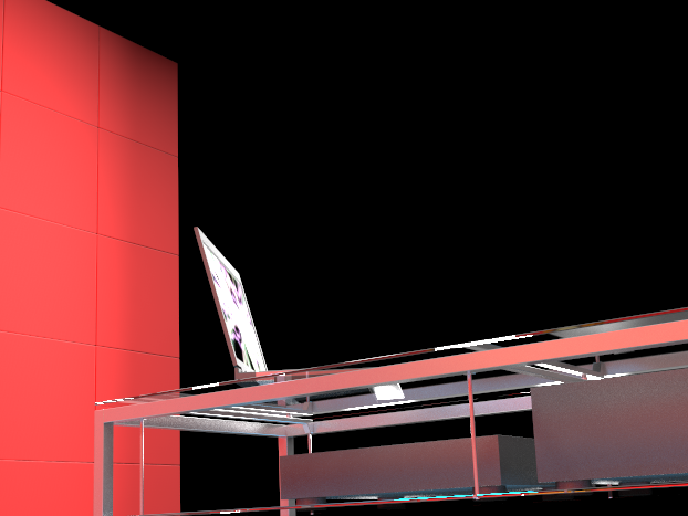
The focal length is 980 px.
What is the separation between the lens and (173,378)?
453 cm

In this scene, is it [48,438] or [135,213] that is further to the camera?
[135,213]

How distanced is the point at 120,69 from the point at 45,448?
5.96ft

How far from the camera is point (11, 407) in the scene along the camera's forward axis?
381cm

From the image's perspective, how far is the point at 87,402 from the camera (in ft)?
13.5

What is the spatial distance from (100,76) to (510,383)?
3.29 meters

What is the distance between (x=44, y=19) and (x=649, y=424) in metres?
3.69

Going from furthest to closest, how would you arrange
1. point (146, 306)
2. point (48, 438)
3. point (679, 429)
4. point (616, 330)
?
point (146, 306), point (48, 438), point (679, 429), point (616, 330)

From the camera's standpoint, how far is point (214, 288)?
1710 mm

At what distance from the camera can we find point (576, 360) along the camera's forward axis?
1533 millimetres

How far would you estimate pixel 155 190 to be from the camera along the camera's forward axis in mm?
4686

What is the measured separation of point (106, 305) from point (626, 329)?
337 cm

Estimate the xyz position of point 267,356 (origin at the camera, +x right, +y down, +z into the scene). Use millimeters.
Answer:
(-336, 431, 4270)

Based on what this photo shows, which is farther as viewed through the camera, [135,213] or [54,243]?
[135,213]

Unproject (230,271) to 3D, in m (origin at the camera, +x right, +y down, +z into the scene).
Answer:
(-0.23, 0.03, 1.96)

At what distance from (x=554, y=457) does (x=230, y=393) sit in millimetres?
538

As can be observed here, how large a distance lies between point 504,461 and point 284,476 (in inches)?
16.7

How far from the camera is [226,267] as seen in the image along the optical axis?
1.93 m

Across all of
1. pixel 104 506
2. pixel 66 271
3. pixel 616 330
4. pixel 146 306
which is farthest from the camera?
pixel 146 306

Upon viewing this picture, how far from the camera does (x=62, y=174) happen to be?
4252 mm

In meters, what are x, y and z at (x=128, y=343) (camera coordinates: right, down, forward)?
(-0.96, 0.38, 4.36)

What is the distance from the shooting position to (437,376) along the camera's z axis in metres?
1.39

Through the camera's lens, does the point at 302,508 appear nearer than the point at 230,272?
Yes
